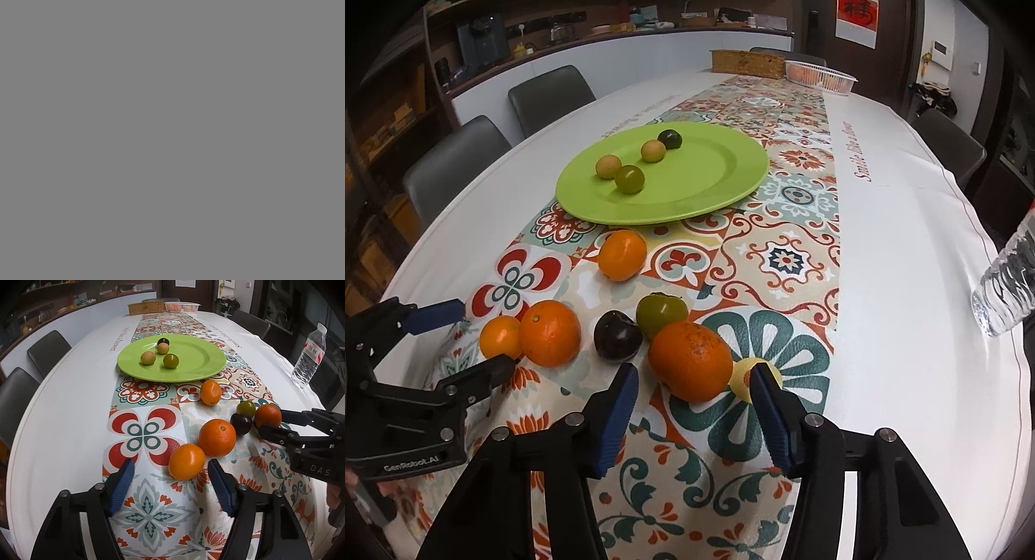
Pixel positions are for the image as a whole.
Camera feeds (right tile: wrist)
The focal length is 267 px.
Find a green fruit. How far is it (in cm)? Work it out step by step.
Position in the image: (661, 313)
Edges: (638, 325), (680, 299)
Span in pixels = sqrt((680 - 638)^2 + (325 - 299)^2) = 49 px
Real span: about 2.7 cm
Depth = focal length * real span / span in pixels = 267 * 2.7 / 49 = 14.7 cm
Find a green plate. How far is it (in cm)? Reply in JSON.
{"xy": [712, 181], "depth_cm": 23.5}
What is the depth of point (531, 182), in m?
0.29
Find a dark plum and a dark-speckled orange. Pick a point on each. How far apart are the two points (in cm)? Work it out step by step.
Dark plum: pixel (618, 336), depth: about 13.3 cm
Dark-speckled orange: pixel (690, 360), depth: about 11.0 cm
Gap across the image: about 3.8 cm
Depth gap = 13.3 - 11.0 = 2.3 cm
Total distance = sqrt(gap across the image^2 + depth gap^2) = sqrt(3.8^2 + 2.3^2) = 4.4 cm
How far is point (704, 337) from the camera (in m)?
0.12
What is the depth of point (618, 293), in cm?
17.5
